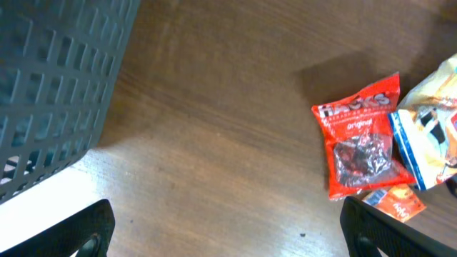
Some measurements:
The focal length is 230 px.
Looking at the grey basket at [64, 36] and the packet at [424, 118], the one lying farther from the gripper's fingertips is the packet.
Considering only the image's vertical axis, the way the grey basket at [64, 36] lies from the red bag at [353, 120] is up.
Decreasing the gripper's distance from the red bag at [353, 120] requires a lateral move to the right.
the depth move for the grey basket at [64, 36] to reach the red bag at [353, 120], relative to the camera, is farther
